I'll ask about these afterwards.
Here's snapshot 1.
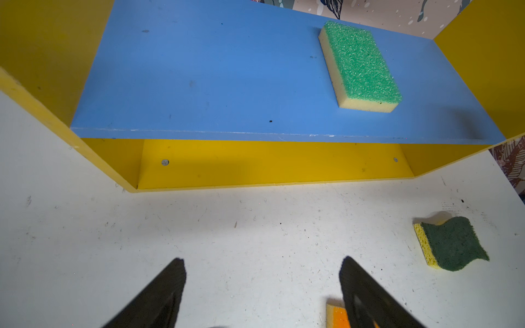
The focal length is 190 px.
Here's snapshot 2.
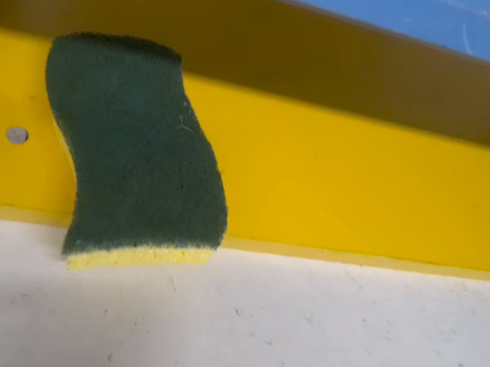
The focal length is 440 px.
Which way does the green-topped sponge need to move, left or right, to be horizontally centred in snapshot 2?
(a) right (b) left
(a) right

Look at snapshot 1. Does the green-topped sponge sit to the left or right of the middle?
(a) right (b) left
(a) right

